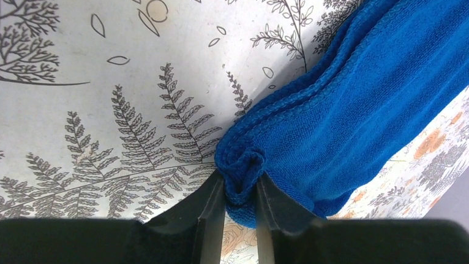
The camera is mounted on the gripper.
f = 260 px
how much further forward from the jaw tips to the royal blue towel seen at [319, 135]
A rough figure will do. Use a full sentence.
The forward offset of the royal blue towel seen at [319, 135] from the gripper's fingertips along the gripper's pointing direction is 3 centimeters.
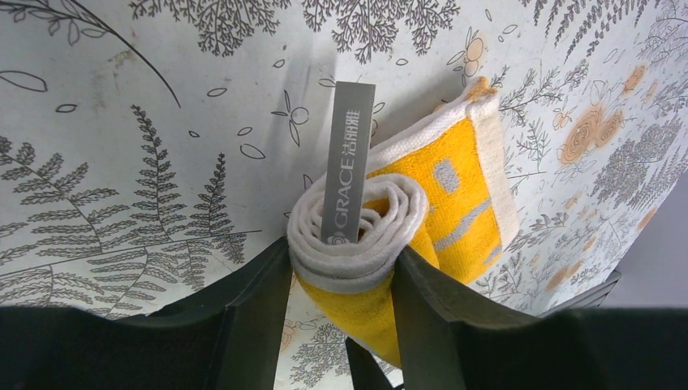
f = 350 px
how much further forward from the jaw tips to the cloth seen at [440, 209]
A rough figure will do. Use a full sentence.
The forward offset of the cloth seen at [440, 209] from the gripper's fingertips along the gripper's pointing direction is 2 centimeters.
